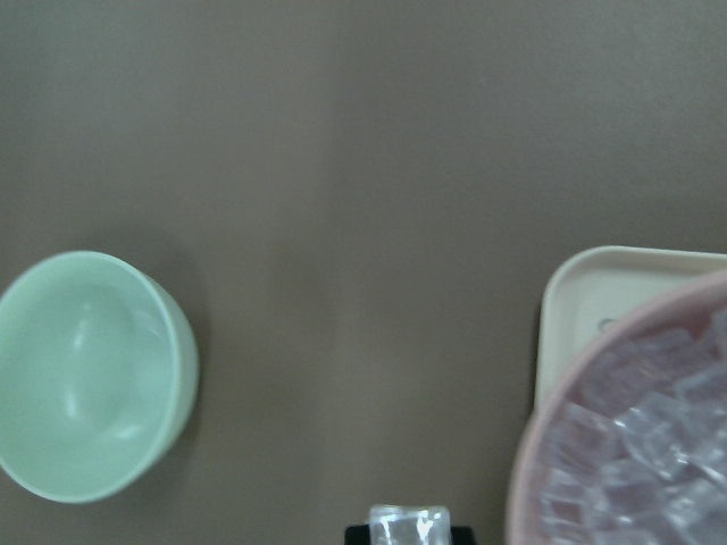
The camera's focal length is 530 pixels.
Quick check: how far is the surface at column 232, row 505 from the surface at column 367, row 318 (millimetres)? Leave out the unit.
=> 138
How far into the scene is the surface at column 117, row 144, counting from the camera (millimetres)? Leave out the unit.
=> 369
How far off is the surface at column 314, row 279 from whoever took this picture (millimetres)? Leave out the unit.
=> 318
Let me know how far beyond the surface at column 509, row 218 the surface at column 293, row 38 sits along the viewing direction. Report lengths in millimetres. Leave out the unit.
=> 51
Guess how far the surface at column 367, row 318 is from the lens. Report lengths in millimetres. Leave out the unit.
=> 306
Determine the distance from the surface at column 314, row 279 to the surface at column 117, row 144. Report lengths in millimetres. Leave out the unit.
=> 179
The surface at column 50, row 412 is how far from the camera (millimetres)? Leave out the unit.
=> 321
